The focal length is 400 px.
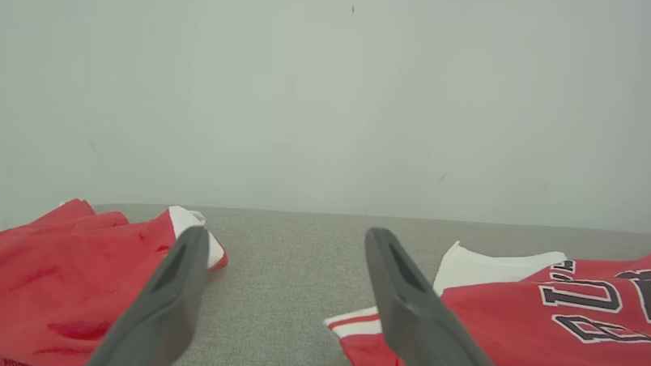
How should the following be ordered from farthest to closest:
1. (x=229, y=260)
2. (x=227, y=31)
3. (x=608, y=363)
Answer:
(x=227, y=31)
(x=229, y=260)
(x=608, y=363)

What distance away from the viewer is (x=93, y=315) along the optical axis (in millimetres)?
212

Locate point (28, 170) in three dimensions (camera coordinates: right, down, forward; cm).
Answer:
(-49.9, -2.6, 60.5)

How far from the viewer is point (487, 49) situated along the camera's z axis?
632 millimetres

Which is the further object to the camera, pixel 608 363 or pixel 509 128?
pixel 509 128

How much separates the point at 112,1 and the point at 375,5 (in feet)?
1.232

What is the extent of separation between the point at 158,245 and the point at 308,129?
1.198 feet

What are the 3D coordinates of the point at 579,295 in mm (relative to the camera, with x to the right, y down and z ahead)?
(170, 76, 277)

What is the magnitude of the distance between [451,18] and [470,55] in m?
0.061

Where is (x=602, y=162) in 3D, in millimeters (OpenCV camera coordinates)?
(455, -32, 707)

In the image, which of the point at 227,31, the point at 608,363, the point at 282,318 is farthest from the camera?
the point at 227,31

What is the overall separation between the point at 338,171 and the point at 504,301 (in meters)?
0.428

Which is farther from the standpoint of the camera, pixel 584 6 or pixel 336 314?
pixel 584 6

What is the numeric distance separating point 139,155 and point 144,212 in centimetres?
18.6

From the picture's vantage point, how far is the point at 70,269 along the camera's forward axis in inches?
11.22

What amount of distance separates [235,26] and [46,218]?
0.368 meters

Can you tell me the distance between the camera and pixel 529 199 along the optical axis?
28.20 inches

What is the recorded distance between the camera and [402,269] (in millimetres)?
97

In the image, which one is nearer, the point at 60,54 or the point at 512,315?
the point at 512,315

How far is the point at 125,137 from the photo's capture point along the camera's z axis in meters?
0.608

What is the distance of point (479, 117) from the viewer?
26.06 inches

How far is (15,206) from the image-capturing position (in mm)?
621

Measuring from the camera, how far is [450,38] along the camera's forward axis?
2.037 ft
